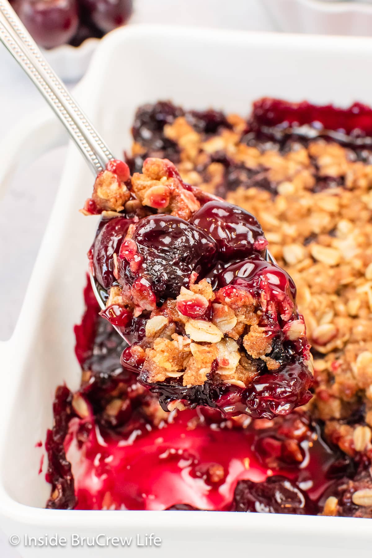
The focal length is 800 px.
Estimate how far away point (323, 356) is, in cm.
22.8
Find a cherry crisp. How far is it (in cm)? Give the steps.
Pixel: (197, 295)
Edge pixels: (108, 166), (279, 414)
Apparent span = √((279 - 108)² + (414 - 166)²) = 301 px
Real span ≈ 7.1 cm
Distance from the camera = focal length × real span / apparent span = 800 × 7.1 / 301 = 18.9 cm
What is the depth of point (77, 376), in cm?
22.8
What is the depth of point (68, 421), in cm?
21.9
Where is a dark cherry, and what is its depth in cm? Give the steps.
Pixel: (166, 254)
Edge pixels: (119, 264), (214, 244)
Apparent span = √((214 - 119)² + (264 - 244)²) = 97 px
Real span ≈ 2.3 cm
Distance from the camera = focal length × real span / apparent span = 800 × 2.3 / 97 = 19.0 cm
